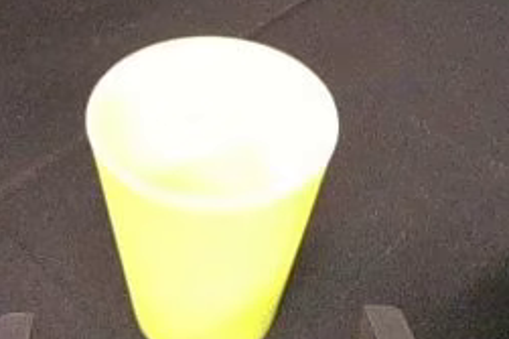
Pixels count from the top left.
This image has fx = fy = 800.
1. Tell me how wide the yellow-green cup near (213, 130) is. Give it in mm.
55 mm
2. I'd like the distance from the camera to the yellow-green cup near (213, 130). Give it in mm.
229 mm
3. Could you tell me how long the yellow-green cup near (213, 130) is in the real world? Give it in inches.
3.5 in
